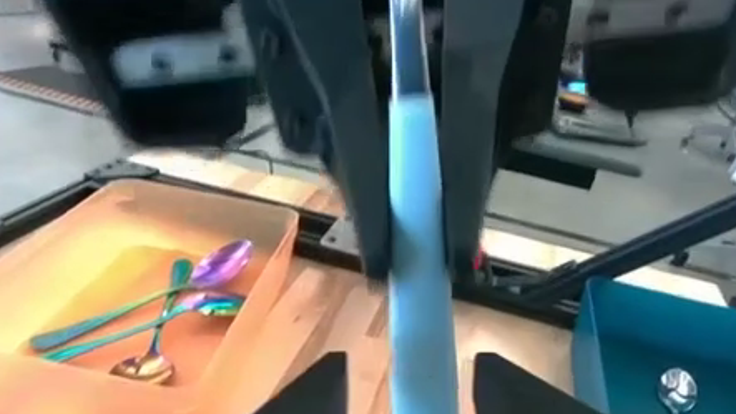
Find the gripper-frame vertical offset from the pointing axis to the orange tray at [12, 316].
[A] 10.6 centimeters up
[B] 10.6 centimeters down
[B]
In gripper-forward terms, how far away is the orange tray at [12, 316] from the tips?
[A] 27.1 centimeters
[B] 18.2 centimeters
[A]
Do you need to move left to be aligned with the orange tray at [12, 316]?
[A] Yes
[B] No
[A]
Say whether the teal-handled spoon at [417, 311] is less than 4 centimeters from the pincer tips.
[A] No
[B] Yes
[B]
